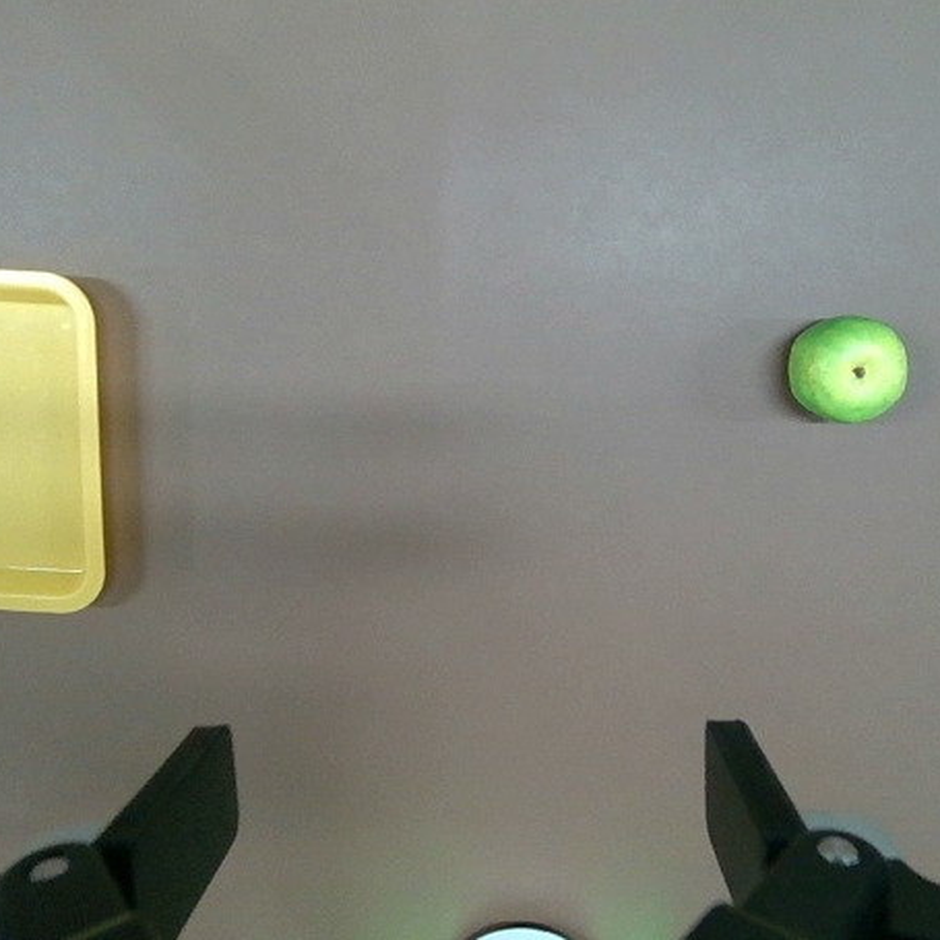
the round green apple near column 846, row 362 width (cm):
8
